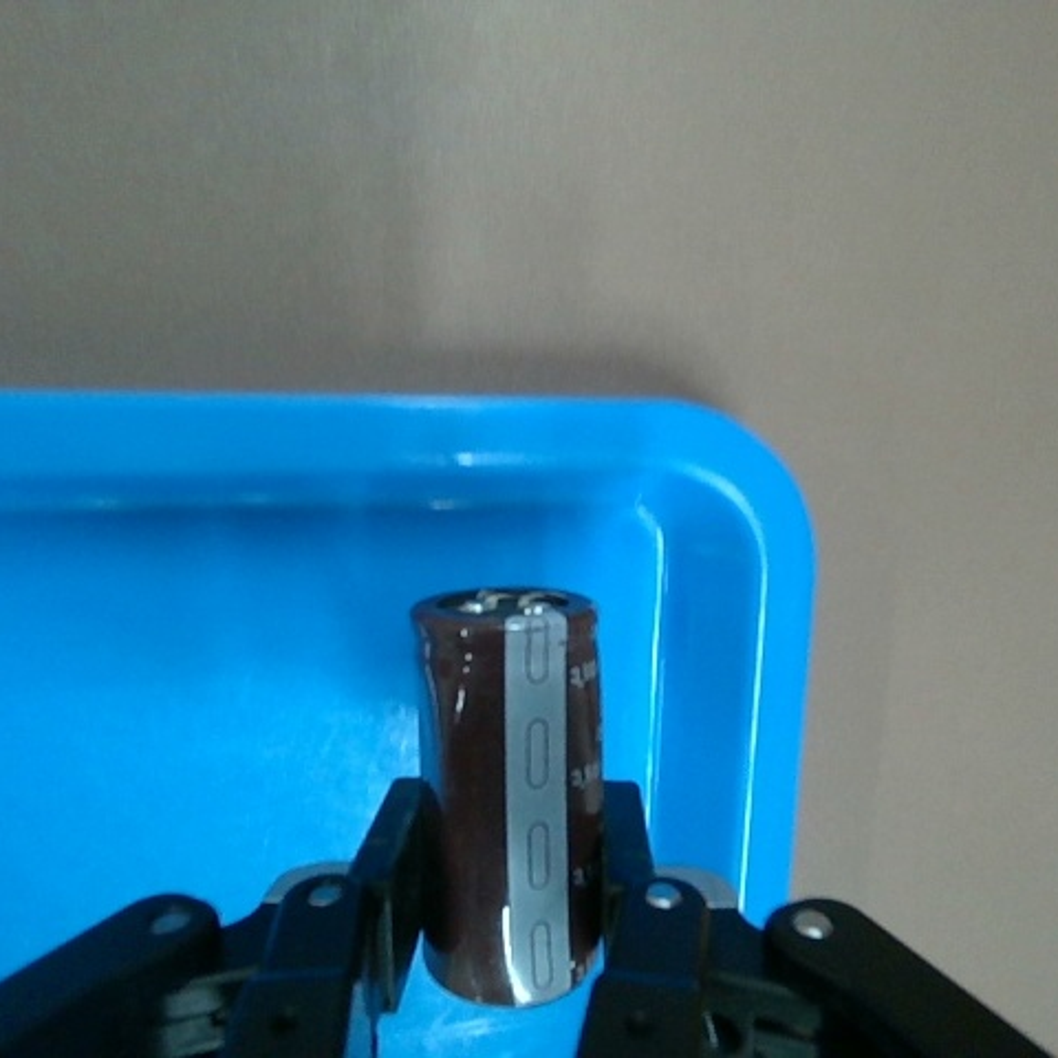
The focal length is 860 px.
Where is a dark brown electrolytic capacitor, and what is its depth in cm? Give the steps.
Location: (508, 651)
Opposite edges: (503, 588), (519, 1005)
Apparent span = sqrt((519 - 503)**2 + (1005 - 588)**2) = 417 px
Actual span ~ 6.2 cm
Depth = focal length * actual span / apparent span = 860 * 6.2 / 417 = 12.8 cm
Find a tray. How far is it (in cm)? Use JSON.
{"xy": [135, 666], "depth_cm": 18.0}
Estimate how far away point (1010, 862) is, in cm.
25.2
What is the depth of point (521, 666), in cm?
12.2
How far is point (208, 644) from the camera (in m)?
0.183
